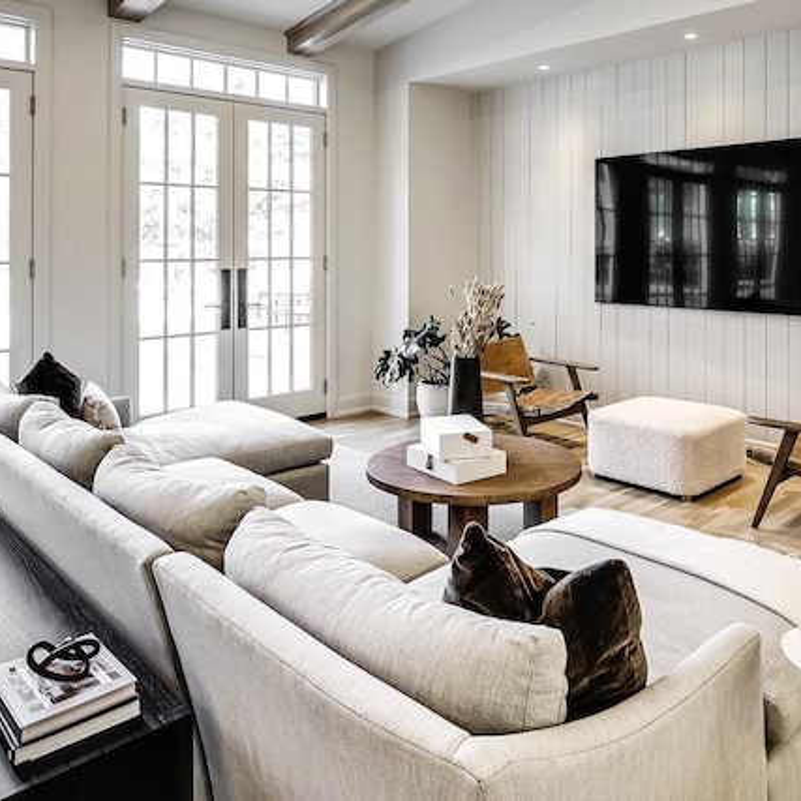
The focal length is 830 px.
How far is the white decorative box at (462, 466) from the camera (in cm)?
327.0
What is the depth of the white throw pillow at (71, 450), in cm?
224.4
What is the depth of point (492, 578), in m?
1.373
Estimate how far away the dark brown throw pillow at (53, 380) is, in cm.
320.3
